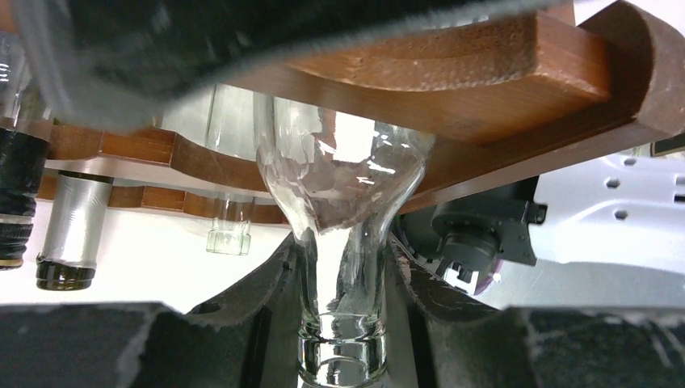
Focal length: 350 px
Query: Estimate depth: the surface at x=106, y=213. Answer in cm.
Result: 25.4 centimetres
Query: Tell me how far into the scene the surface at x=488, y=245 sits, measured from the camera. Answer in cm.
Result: 22.4 centimetres
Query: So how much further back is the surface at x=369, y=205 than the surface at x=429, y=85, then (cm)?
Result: 3.1 centimetres
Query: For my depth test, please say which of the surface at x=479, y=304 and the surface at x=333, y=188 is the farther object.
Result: The surface at x=333, y=188
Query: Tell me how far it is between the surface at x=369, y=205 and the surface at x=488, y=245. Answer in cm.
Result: 14.7 centimetres
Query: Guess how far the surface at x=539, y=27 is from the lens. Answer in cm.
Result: 6.7 centimetres
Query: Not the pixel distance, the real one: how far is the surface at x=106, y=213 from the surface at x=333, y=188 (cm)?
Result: 22.9 centimetres
